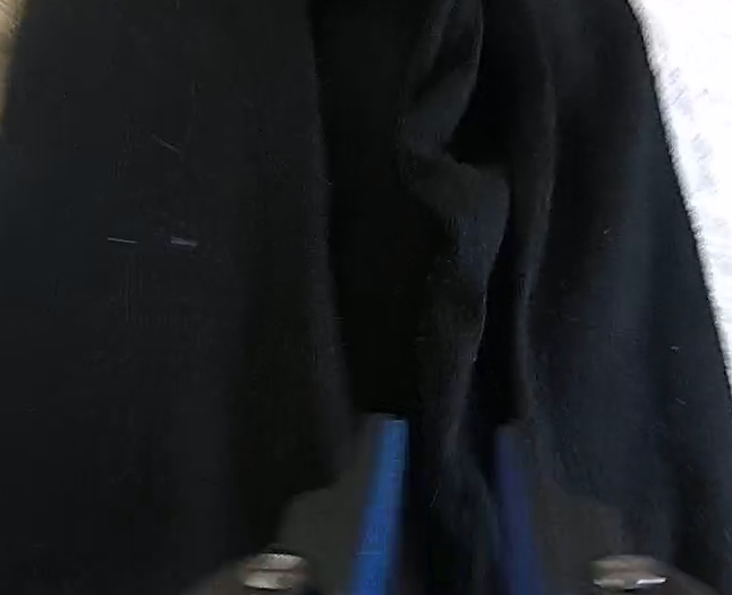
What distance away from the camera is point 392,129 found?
0.186 m

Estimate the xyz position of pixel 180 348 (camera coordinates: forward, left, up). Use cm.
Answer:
(15.0, 4.1, -1.1)

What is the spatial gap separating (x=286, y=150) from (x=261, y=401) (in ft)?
0.217

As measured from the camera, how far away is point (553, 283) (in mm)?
200

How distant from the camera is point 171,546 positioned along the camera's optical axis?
0.444 ft

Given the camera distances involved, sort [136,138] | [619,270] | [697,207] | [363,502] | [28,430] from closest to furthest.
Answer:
[363,502] < [28,430] < [136,138] < [619,270] < [697,207]

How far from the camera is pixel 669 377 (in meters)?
0.211

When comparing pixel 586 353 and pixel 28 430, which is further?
pixel 586 353

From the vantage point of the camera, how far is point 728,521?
0.200 metres

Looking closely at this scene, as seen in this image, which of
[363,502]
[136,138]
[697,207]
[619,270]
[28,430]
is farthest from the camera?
[697,207]

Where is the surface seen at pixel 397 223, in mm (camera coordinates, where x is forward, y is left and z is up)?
(177, -8, 19)

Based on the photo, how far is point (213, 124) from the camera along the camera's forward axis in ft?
0.572

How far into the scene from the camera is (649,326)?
21.5 cm

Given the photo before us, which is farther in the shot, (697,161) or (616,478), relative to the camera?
(697,161)

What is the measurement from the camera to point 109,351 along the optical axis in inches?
5.67

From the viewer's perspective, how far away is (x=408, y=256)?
0.174 meters

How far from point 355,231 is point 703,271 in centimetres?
14.6

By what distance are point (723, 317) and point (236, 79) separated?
0.220 metres

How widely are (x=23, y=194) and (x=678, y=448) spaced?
20.0 centimetres

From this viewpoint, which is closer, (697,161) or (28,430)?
(28,430)

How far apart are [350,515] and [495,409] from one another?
0.088 meters

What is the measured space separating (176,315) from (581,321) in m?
0.114

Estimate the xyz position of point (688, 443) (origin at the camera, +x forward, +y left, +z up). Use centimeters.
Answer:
(20.4, -10.3, -4.8)
